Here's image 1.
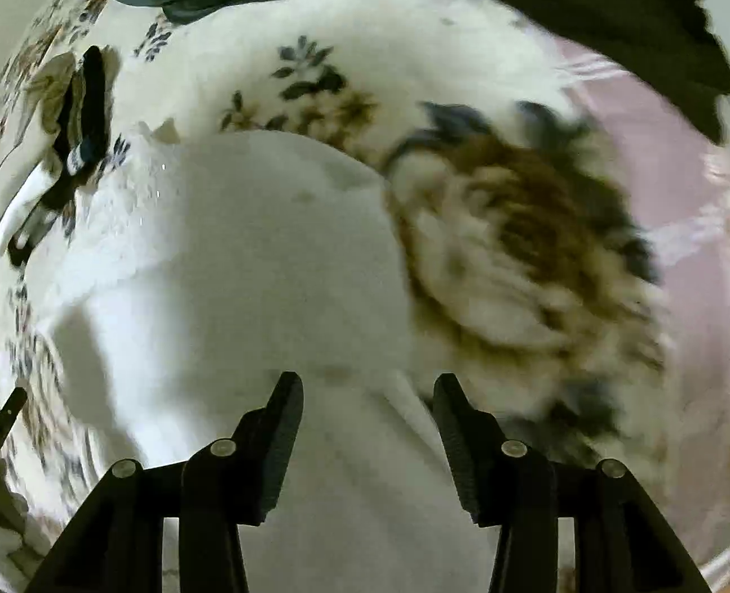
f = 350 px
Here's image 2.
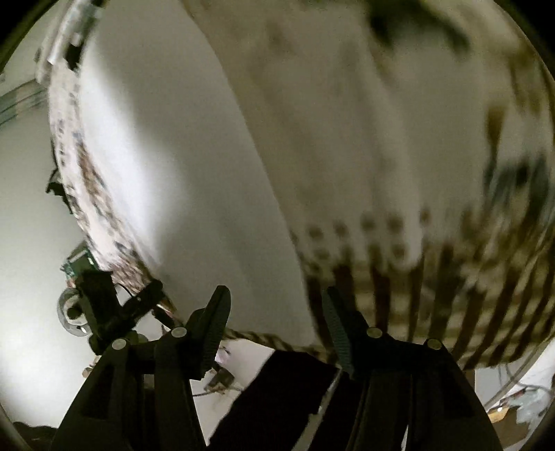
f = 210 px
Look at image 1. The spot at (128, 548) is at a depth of 4.2 centimeters.
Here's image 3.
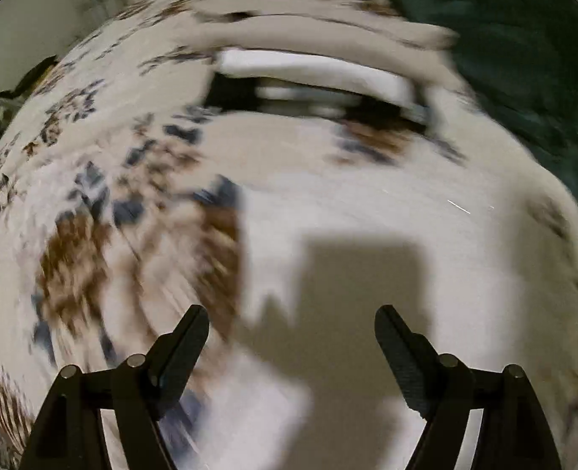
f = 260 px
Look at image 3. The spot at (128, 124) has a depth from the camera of 32.2 centimeters.
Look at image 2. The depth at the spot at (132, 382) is 4.7 centimeters.
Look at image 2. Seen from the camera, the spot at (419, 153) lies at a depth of 7.0 centimeters.
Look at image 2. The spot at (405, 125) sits 6.7 centimeters from the camera.
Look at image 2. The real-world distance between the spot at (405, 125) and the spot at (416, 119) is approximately 0.6 centimeters.
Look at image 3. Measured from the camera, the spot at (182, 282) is 24.2 centimeters away.
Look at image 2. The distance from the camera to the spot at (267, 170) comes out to 11.5 centimeters.
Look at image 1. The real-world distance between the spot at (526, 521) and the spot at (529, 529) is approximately 0.2 centimeters.
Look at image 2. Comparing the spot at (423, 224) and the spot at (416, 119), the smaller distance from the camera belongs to the spot at (416, 119).
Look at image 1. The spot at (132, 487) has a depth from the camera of 5.5 centimeters.
